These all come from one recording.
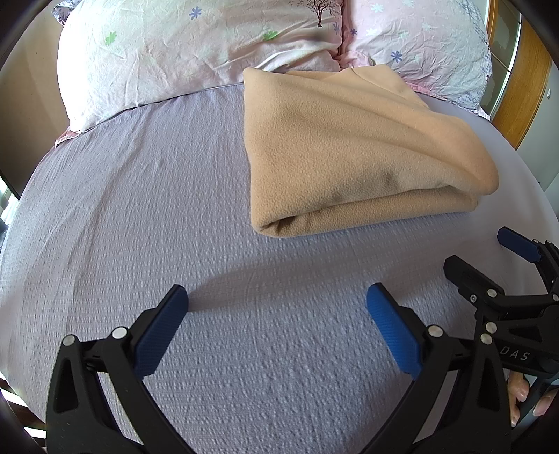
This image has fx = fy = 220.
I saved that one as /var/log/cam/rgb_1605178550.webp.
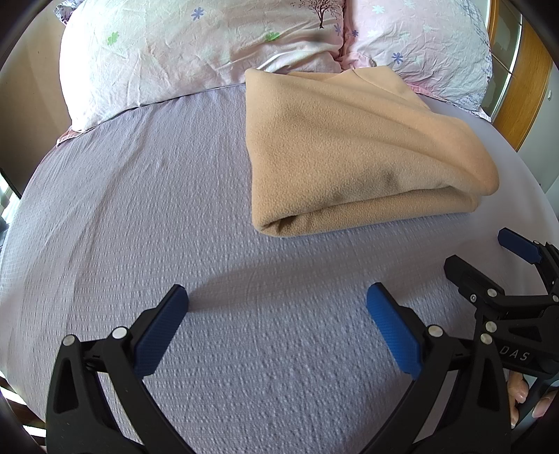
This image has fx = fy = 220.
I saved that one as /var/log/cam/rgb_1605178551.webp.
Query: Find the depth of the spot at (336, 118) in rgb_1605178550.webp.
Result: I'd estimate 11.9 centimetres.
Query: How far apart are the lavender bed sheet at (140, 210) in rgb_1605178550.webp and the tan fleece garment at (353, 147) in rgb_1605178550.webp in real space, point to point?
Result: That's roughly 15.5 centimetres.
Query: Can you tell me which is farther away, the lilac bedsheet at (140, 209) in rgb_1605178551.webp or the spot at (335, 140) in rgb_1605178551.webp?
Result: The lilac bedsheet at (140, 209) in rgb_1605178551.webp is the farther one.
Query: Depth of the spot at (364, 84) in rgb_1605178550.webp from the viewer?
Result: About 19.2 centimetres.
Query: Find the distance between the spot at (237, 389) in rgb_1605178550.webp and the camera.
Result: Roughly 8.3 centimetres from the viewpoint.
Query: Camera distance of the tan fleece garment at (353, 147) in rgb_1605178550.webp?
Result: Estimated at 10.1 centimetres.
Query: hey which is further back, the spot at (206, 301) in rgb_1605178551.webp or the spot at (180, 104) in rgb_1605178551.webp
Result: Farther: the spot at (180, 104) in rgb_1605178551.webp
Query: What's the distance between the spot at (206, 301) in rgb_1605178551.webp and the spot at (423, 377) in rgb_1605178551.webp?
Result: Roughly 10.7 centimetres in a straight line.
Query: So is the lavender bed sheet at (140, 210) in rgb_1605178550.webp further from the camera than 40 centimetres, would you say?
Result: nope
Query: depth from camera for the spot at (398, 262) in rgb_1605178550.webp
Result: 12.0 centimetres or so.
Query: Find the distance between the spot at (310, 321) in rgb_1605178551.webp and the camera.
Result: The depth is 10.4 centimetres.
